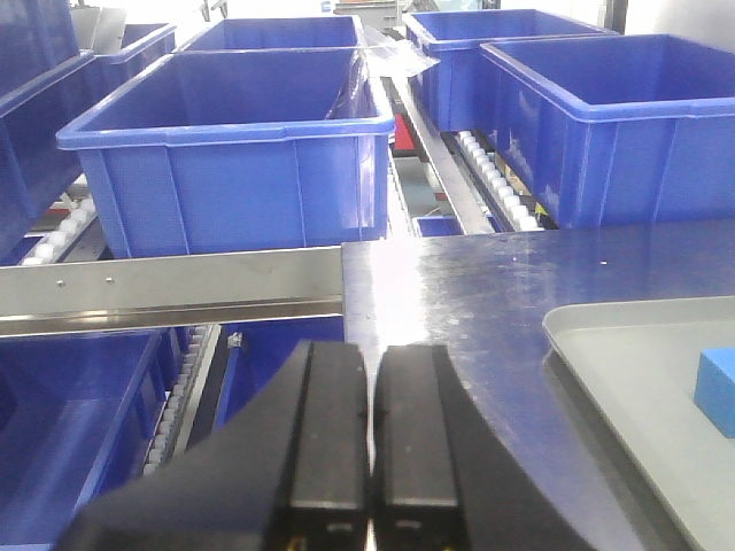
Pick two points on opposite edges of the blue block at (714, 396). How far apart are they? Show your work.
Real size ≈ 4.1 cm
Opposite edges: (714, 349), (714, 424)
Apparent size = 424 − 349 = 75 px
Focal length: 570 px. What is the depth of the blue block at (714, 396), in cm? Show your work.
Distance = focal length × real size / apparent size = 570 × 4.1 / 75 = 31.2 cm
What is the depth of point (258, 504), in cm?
6.5
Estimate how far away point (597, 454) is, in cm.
31.6
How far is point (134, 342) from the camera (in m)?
1.220
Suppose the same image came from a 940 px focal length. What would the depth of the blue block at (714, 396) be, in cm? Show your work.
Distance = focal length × real size / apparent size = 940 × 4.1 / 75 = 51.4 cm
